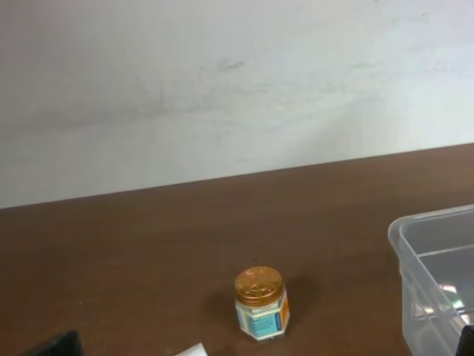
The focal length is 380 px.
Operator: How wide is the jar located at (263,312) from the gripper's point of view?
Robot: Around 43mm
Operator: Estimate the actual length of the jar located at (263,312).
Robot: Around 61mm
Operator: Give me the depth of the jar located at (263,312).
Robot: Around 308mm
